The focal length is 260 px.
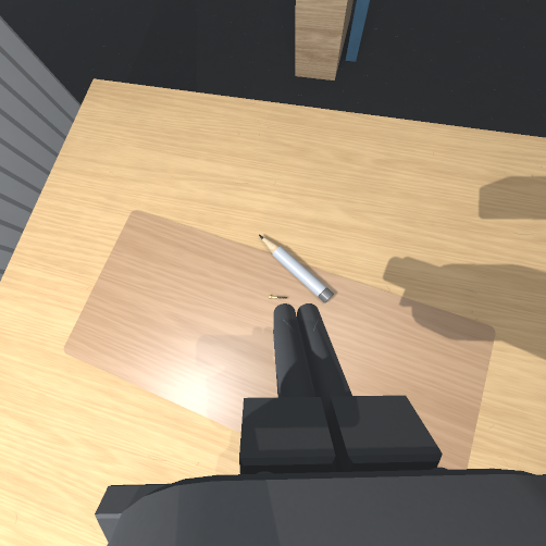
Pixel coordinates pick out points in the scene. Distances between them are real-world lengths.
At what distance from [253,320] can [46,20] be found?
241.5cm

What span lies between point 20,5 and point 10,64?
2.127 m

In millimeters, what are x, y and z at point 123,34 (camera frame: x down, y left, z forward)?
(-1341, 849, 1514)

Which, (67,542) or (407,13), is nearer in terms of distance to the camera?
(67,542)

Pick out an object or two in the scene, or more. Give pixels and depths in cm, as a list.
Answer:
- marker [298, 271]: 32.3 cm

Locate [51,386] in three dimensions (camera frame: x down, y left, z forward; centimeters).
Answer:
(15.0, 28.9, 32.8)

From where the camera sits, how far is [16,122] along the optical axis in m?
0.442

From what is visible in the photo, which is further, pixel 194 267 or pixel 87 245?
pixel 87 245

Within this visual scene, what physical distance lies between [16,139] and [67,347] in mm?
382

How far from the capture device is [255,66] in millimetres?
1380

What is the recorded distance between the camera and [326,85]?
1.316 metres

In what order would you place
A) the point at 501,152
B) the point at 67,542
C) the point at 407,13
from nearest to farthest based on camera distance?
the point at 67,542 < the point at 501,152 < the point at 407,13

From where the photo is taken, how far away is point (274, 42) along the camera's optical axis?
1.409 metres

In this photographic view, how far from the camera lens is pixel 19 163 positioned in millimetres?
455

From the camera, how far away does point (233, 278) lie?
34.3 centimetres

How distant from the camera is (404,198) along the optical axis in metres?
0.357

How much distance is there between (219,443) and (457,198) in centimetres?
43.0

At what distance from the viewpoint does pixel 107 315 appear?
0.343 metres
